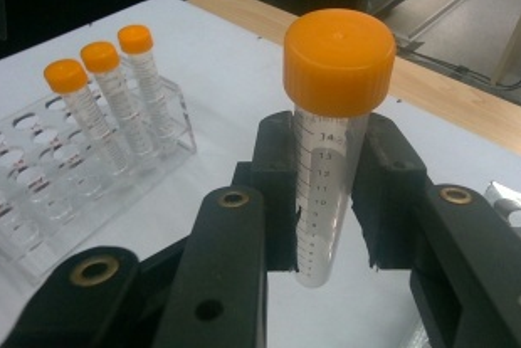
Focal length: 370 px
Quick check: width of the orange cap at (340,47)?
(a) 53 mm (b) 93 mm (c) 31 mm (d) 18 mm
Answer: d
